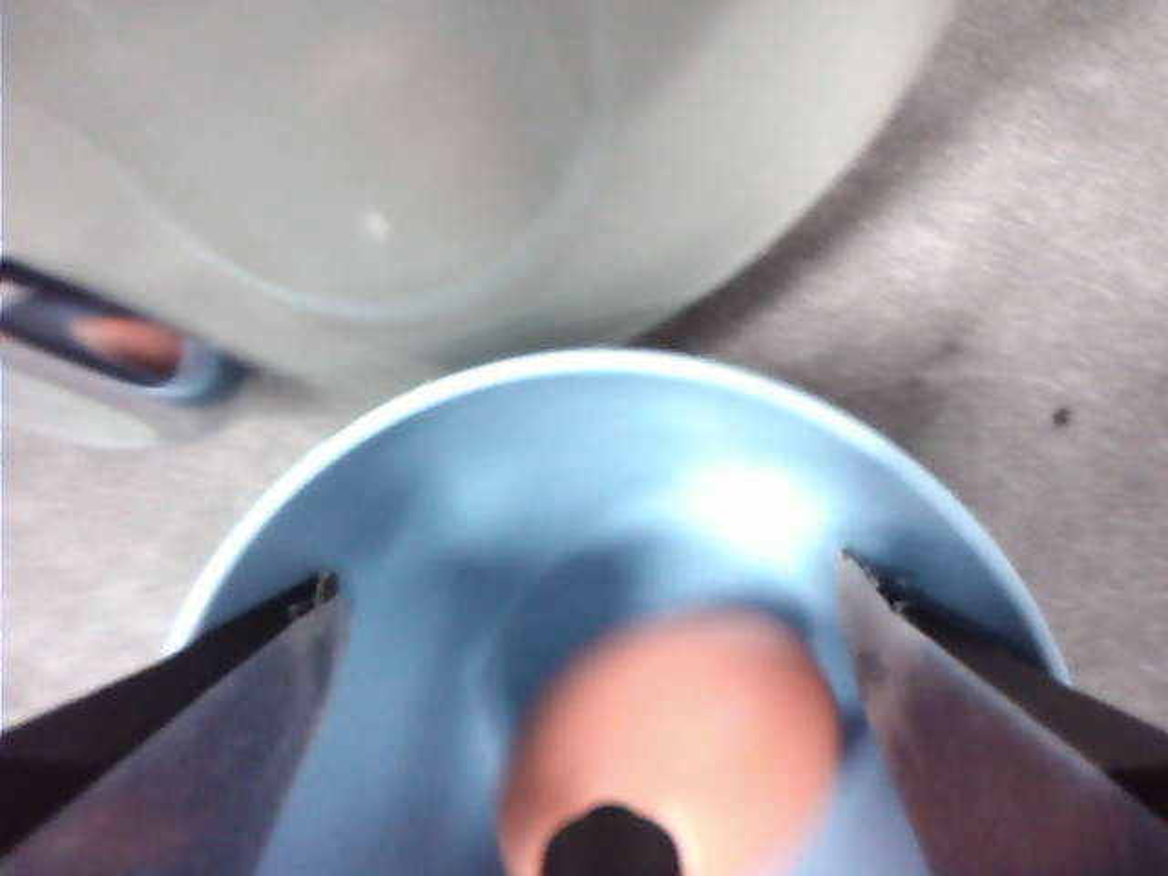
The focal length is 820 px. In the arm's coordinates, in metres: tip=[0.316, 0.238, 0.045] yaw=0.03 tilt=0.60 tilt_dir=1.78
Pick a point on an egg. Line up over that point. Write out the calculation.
Egg: pixel (676, 730)
Where the gripper would land: (607, 596)
Offset right in the picture ≈ 0.013 m
Offset up in the picture ≈ -0.019 m
Picture right, in the arm's axes = (cos(yaw), sin(yaw)) = (cos(0.03), sin(0.03)) = (1.000, 0.030)
Picture up, in the arm's axes = (-sin(yaw), cos(yaw)) = (-0.030, 1.000)
Move = offset right × picture right + offset up × picture up = 0.013 × (1.000, 0.030) + (-0.019) × (-0.030, 1.000) = (0.014, -0.019) m
Goal = tip + move = (0.316, 0.238) + (0.014, -0.019) = (0.330, 0.219) m
Length of the move = √(0.014² + (-0.019)²) = 0.024 m
Lined up to begin with (within 0.02 m)? 0.024 ≥ 0.02, so no
